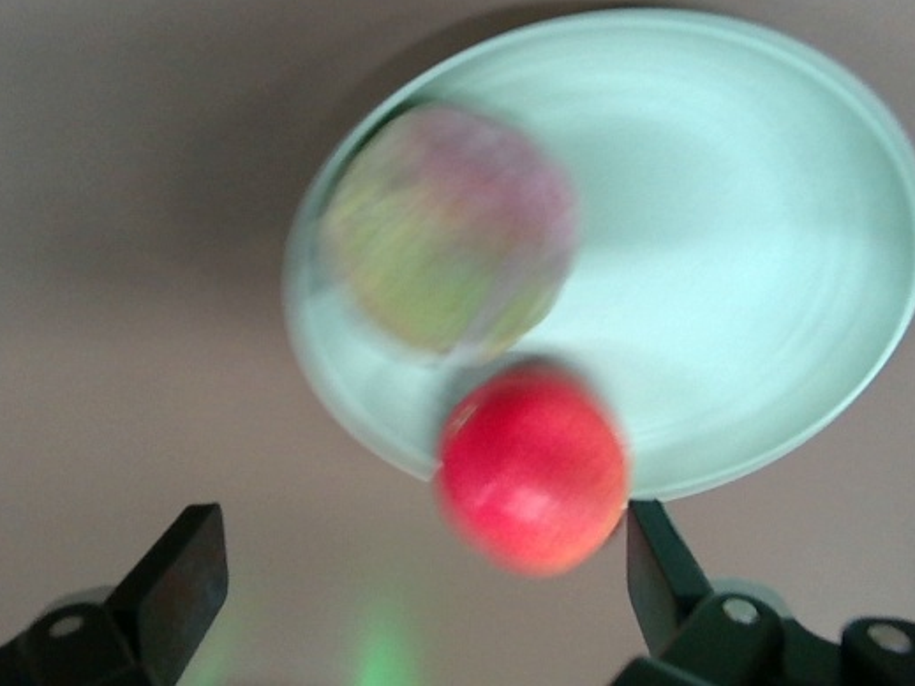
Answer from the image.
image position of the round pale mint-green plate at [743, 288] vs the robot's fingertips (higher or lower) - higher
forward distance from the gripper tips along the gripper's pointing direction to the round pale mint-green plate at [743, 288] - 105 millimetres
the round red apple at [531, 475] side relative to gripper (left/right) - right
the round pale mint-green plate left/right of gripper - right
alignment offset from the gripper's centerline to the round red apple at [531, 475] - 34 millimetres right, 29 millimetres down
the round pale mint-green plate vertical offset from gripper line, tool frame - 39 millimetres up
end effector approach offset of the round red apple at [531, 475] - 87 millimetres
